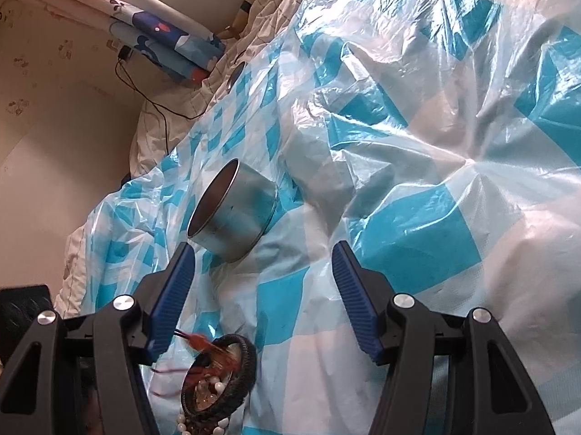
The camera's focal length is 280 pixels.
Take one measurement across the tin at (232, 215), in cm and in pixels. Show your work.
True size ≈ 9.1 cm
Endpoints: (208, 250), (261, 174)
Size in pixels = sqrt((261 - 208)^2 + (250 - 174)^2) = 93 px
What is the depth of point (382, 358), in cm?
6.2
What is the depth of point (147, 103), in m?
1.010
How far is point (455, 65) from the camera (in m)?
0.131
